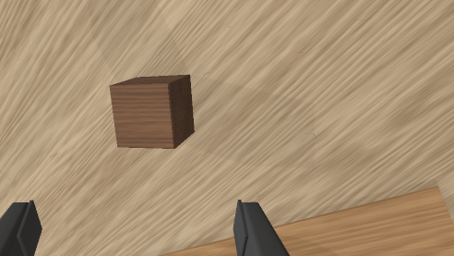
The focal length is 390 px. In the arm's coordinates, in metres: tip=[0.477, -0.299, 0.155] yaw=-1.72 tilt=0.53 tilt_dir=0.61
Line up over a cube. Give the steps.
Cube: pixel (152, 111)
Where the gripper would land: (235, 112)
Offset right in the picture ≈ -0.045 m
Offset up in the picture ≈ 0.006 m
Picture right, in the arm's axes = (cos(yaw), sin(yaw)) = (cos(-1.72), sin(-1.72)) = (-0.149, -0.989)
Picture up, in the arm's axes = (-sin(yaw), cos(yaw)) = (0.989, -0.149)
Move = offset right × picture right + offset up × picture up = -0.045 × (-0.149, -0.989) + 0.006 × (0.989, -0.149) = (0.013, 0.044) m
New position = tip + move = (0.477, -0.299) + (0.013, 0.044) = (0.490, -0.255) m
Length of the move = √(0.013² + 0.044²) = 0.046 m
Lined up before moving (within 0.02 m)? 0.046 ≥ 0.02, so no
